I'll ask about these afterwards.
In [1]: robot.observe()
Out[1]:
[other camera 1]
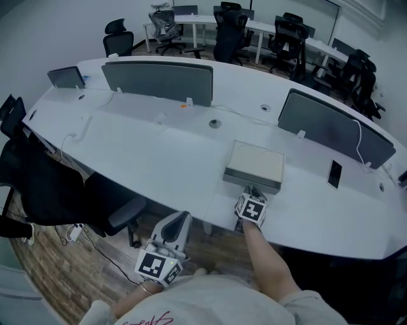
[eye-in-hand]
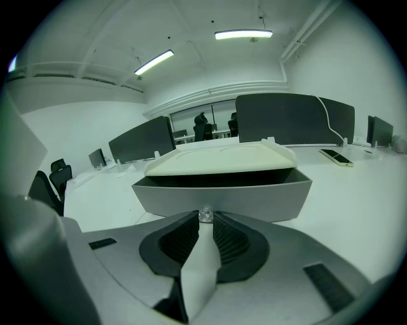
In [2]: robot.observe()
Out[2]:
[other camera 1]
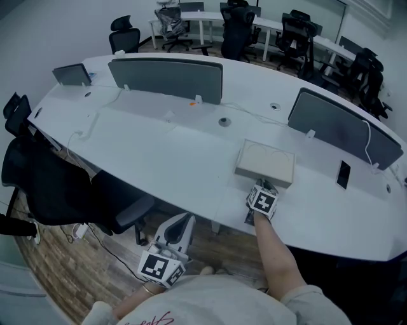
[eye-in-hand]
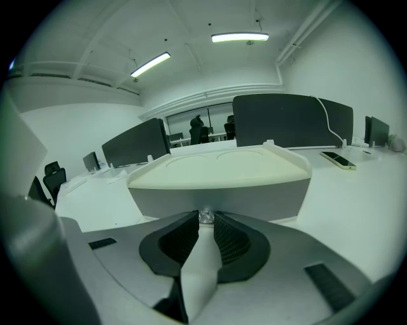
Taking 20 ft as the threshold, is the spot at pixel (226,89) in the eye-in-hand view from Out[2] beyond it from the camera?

Nope

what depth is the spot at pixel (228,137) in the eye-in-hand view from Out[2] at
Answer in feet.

8.5 ft

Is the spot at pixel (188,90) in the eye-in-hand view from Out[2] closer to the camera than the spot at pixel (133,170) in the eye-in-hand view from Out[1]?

Nope

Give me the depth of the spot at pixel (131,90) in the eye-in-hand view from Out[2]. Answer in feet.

8.4 ft

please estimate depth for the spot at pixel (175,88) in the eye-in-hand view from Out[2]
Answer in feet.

9.1 ft

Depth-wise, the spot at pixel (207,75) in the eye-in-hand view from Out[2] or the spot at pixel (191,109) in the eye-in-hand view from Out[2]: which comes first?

The spot at pixel (207,75) in the eye-in-hand view from Out[2]

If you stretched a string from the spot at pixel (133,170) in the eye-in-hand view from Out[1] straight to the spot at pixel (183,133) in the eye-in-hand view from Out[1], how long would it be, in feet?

10.8 ft

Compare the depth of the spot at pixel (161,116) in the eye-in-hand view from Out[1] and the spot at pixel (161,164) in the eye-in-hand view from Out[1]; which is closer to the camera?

The spot at pixel (161,164) in the eye-in-hand view from Out[1]

